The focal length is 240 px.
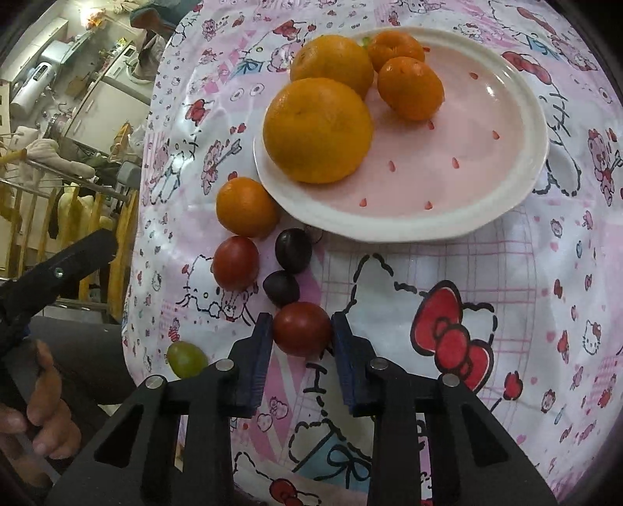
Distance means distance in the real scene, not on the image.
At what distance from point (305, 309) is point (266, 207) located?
0.066m

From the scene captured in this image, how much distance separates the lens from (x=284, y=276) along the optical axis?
0.138m

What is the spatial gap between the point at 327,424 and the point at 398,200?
0.420 ft

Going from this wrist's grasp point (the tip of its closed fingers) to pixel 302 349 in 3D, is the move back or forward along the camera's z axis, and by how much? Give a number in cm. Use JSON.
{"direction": "back", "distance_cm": 1.8}

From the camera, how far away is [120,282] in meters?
1.092

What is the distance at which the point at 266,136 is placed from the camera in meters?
0.123

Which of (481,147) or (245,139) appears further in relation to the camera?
(245,139)

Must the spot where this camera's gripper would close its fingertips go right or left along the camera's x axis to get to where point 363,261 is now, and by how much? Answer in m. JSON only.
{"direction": "right", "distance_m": 0.032}

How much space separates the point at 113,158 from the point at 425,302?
88.36 inches

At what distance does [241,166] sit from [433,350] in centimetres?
18.0

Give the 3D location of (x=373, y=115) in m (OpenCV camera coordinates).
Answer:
(0.050, -0.101, 0.141)

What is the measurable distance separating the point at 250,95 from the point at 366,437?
0.273 meters

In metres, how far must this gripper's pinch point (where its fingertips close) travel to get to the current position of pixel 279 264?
0.043

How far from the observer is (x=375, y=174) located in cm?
13.3

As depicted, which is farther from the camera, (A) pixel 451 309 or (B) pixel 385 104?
(B) pixel 385 104

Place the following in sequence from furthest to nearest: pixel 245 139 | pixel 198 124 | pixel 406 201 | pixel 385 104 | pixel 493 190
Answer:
pixel 198 124 > pixel 245 139 > pixel 385 104 > pixel 406 201 > pixel 493 190

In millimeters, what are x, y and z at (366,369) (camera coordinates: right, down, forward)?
(22, 38, 75)

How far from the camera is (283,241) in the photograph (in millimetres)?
136

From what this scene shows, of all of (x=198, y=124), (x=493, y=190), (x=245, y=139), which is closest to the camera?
(x=493, y=190)

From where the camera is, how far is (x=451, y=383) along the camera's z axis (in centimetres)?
6.0

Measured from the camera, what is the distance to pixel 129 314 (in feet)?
0.709

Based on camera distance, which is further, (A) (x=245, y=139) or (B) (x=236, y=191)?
(A) (x=245, y=139)

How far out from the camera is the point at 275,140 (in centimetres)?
11.7

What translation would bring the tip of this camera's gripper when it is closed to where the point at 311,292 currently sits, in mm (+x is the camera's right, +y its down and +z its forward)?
(4, -17, 11)

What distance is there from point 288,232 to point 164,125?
13.51 inches

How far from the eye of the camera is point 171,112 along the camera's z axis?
29.8cm

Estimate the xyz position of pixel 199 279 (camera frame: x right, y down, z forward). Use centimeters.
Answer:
(-8.2, 1.6, 17.9)
